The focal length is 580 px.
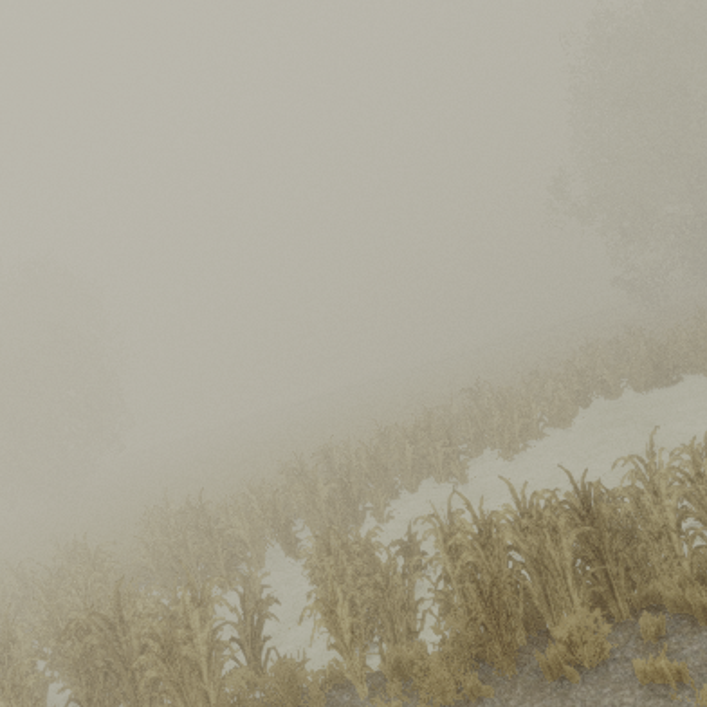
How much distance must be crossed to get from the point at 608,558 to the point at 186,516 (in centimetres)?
1160

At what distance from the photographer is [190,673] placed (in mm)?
6838

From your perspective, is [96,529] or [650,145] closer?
[96,529]

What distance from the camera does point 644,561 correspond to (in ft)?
23.4

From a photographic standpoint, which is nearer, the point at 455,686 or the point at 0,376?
the point at 455,686

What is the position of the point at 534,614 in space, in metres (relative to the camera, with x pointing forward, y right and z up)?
(6.91, 2.33, -3.37)

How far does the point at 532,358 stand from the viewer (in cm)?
3478

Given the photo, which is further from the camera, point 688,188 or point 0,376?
point 0,376

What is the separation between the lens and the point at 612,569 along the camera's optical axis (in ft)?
21.4

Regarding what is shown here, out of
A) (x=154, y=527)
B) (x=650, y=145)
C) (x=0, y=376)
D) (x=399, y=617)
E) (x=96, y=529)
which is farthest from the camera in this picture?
(x=0, y=376)

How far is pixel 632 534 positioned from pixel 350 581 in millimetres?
4055

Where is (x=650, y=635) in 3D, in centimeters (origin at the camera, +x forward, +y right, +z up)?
(574, 323, -309)

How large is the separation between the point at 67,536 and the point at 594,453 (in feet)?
69.0

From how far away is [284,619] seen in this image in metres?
10.8

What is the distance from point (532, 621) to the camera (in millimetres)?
7078

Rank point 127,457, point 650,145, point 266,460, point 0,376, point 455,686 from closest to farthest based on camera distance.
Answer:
1. point 455,686
2. point 266,460
3. point 650,145
4. point 0,376
5. point 127,457

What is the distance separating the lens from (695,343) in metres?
18.8
